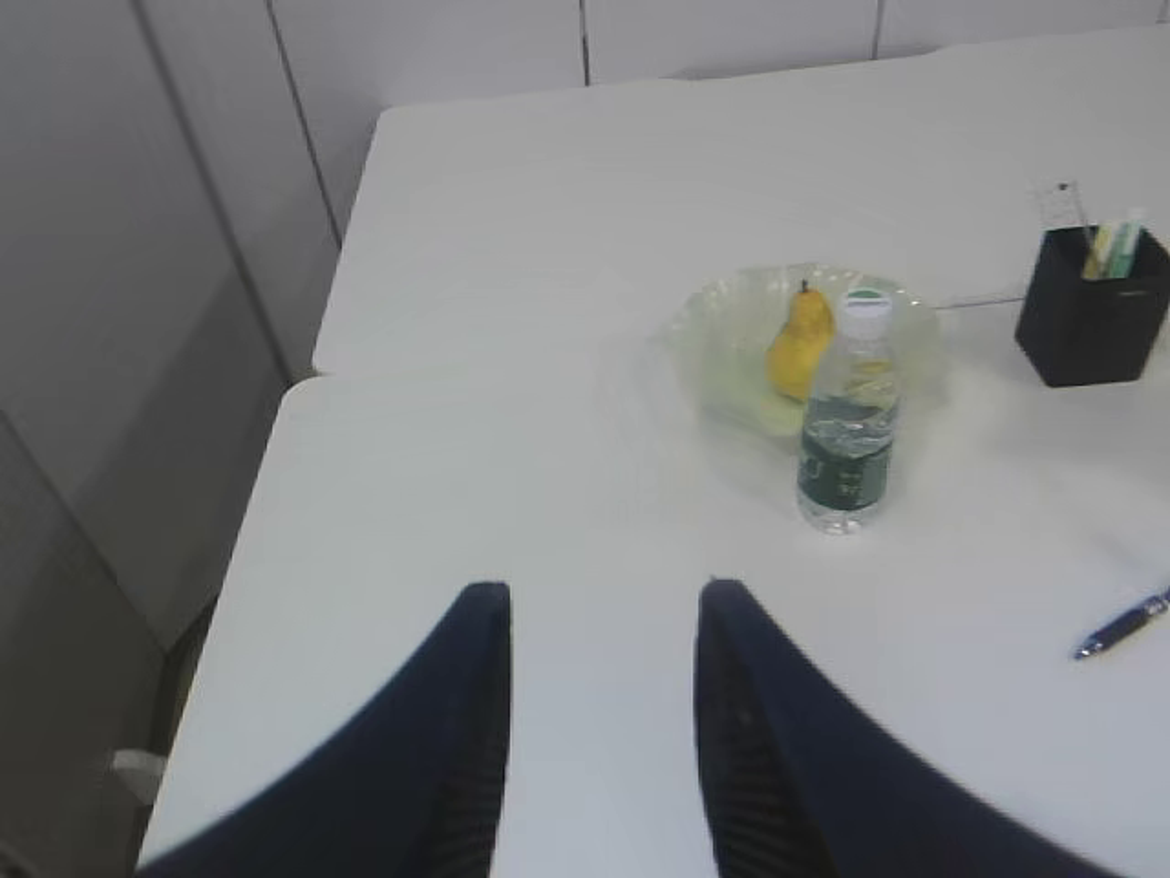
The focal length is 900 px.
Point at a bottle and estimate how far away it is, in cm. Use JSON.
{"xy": [850, 416], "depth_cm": 57.1}
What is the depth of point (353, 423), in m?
0.779
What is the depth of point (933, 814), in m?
0.069
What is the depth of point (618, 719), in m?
0.545
